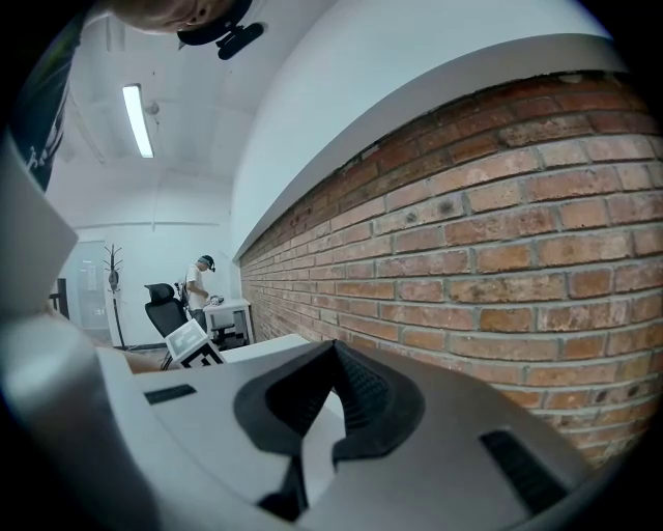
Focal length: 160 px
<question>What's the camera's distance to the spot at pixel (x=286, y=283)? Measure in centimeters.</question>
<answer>Approximately 93.4 cm.</answer>
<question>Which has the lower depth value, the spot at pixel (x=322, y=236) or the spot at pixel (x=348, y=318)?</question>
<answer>The spot at pixel (x=348, y=318).</answer>
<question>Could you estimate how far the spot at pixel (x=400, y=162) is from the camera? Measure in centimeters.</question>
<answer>Approximately 35.5 cm.</answer>
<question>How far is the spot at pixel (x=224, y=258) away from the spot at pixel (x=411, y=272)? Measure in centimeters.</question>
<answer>Approximately 315.8 cm.</answer>
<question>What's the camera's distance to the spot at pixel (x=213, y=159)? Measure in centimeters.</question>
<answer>Approximately 204.8 cm.</answer>
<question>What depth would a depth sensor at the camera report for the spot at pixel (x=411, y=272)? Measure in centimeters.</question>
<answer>Approximately 35.6 cm.</answer>
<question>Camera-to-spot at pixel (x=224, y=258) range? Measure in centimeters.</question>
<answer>Approximately 258.5 cm.</answer>
